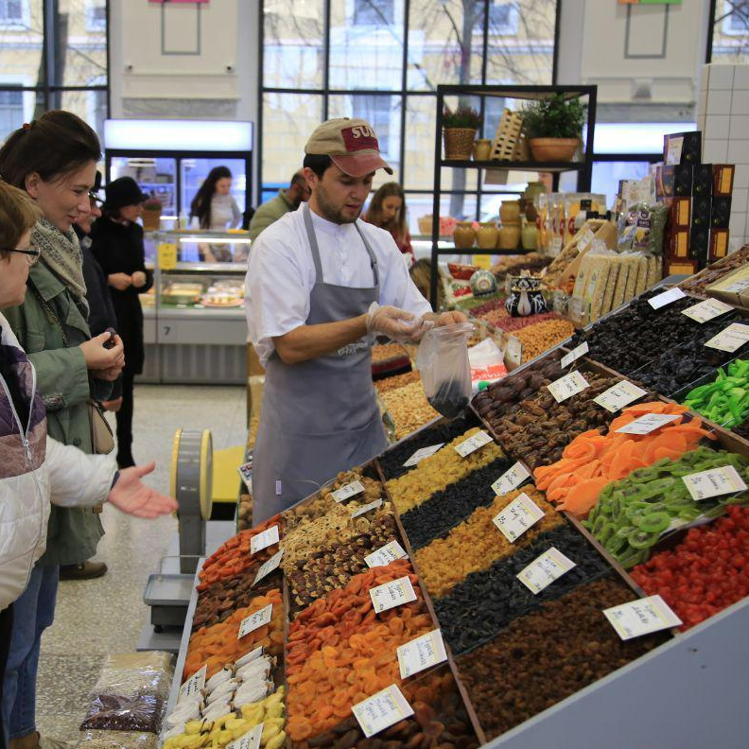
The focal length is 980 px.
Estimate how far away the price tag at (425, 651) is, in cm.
180.1
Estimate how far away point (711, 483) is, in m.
1.767
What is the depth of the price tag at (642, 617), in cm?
152.0
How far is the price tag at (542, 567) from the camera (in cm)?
181.7
